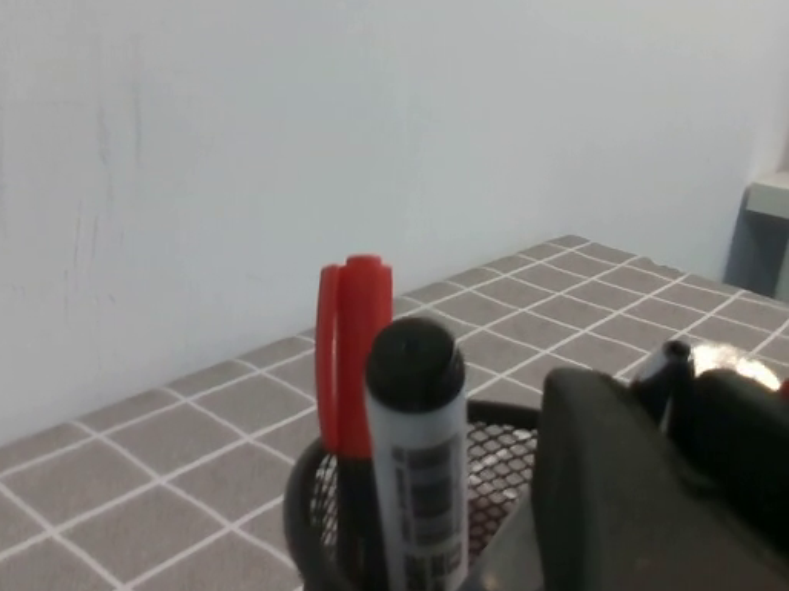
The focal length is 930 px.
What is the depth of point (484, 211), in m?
0.62
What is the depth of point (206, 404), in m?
0.41
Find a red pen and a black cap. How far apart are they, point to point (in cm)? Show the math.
Red pen: pixel (353, 290), depth ≈ 18.2 cm
Black cap: pixel (415, 367), depth ≈ 13.6 cm
Difference across the image ≈ 1.0 cm
Depth difference = 18.2 - 13.6 = 4.6 cm
Total distance = sqrt(difference across the image^2 + depth difference^2) = sqrt(1.0^2 + 4.6^2) = 4.7 cm
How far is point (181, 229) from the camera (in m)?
0.42
